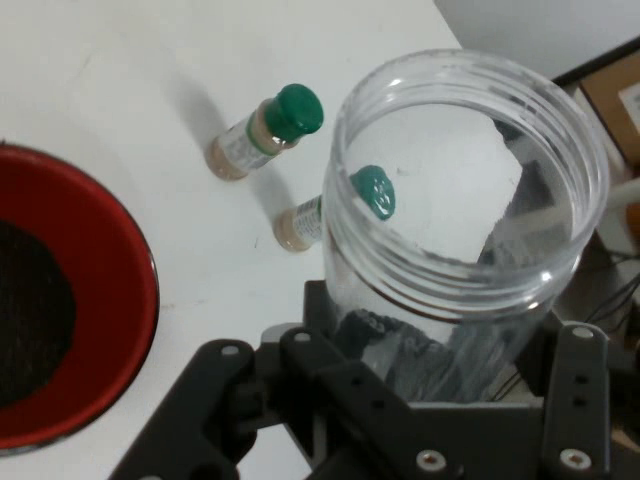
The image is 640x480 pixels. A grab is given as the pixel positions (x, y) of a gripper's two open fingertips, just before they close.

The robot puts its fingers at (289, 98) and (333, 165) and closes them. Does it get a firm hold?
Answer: No

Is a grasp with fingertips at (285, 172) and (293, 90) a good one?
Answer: Yes

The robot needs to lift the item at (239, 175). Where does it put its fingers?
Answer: [[253, 89], [301, 159]]

